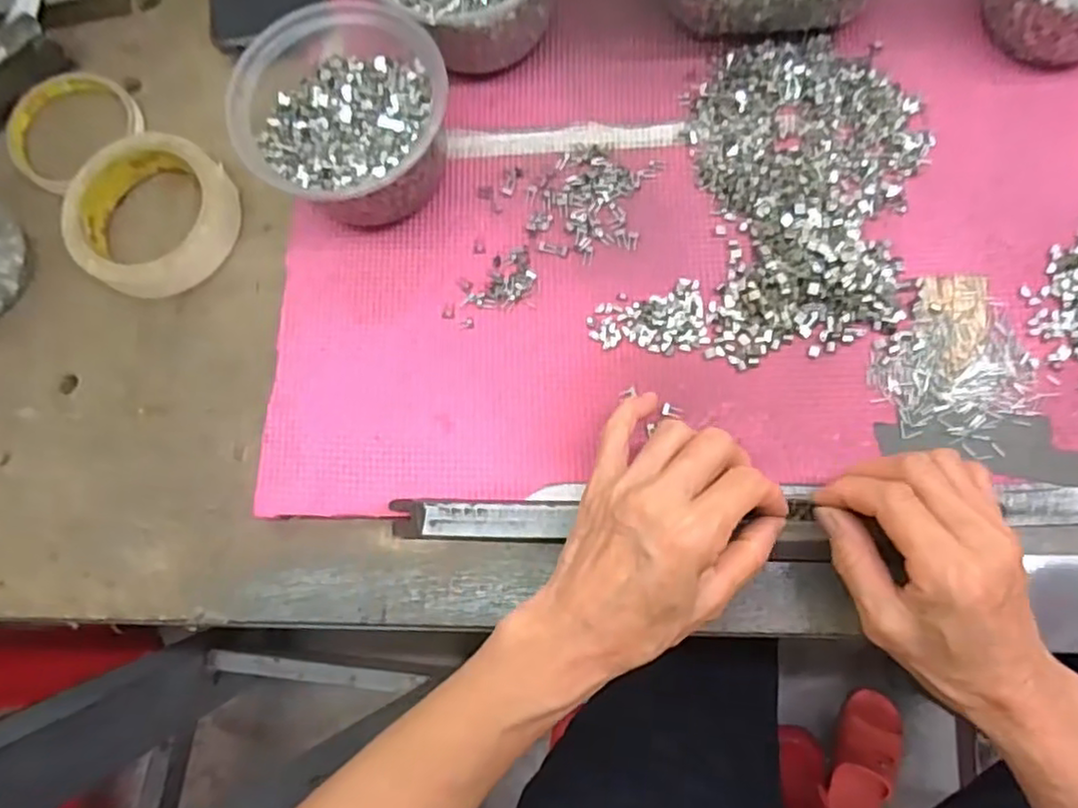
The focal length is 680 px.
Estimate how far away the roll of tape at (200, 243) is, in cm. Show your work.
Opposite edges: (60, 215), (241, 215)
Real span ≈ 11.1 cm
Span in pixels = 241 - 60 = 181 px
Depth = focal length × real span / span in pixels = 680 × 11.1 / 181 = 41.7 cm
